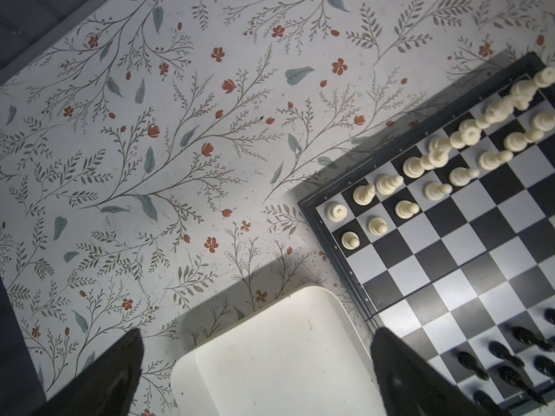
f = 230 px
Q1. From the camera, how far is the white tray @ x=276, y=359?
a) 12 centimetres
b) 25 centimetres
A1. b)

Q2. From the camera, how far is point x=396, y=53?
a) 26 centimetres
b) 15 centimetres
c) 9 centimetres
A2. a)

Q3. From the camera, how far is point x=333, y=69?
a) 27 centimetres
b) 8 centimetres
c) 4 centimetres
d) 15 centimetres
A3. a)

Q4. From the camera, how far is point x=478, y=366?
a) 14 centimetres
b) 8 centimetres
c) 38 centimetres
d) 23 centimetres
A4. d)

